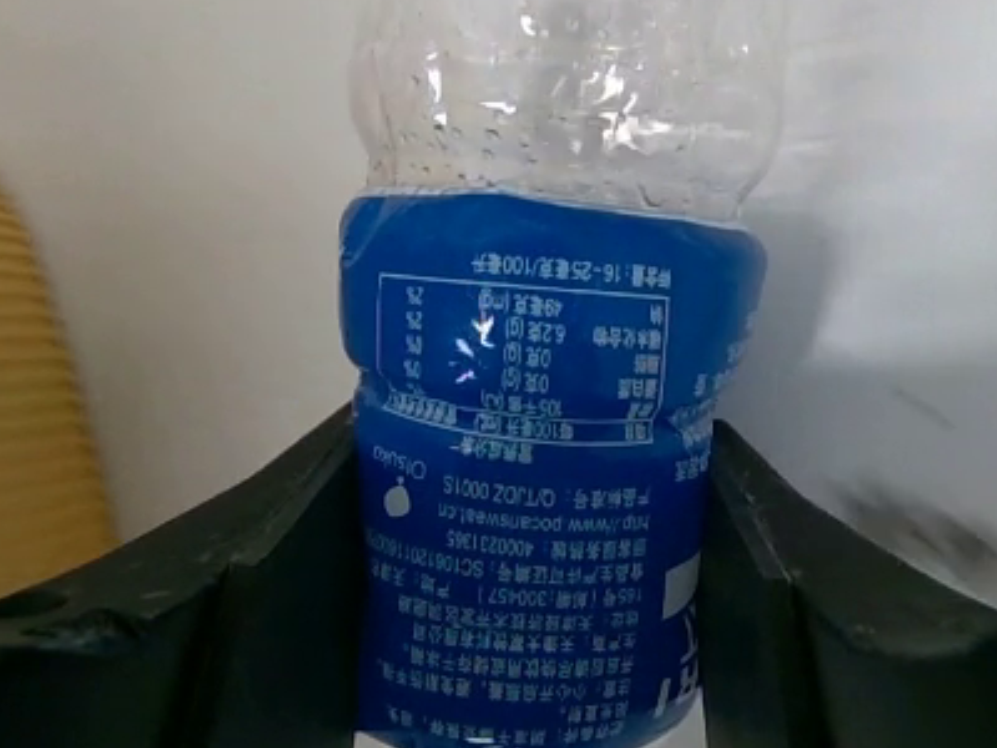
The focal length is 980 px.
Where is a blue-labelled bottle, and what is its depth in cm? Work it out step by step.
Position in the image: (554, 445)
Edge pixels: (341, 287), (748, 330)
Apparent size = sqrt((748 - 341)**2 + (330 - 287)**2) = 409 px
True size ~ 5.0 cm
Depth = focal length * true size / apparent size = 980 * 5.0 / 409 = 12.0 cm
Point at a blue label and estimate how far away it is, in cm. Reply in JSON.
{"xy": [547, 350], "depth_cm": 11.0}
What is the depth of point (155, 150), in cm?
22.0
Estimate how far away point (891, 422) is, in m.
0.166
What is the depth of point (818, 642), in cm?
6.9
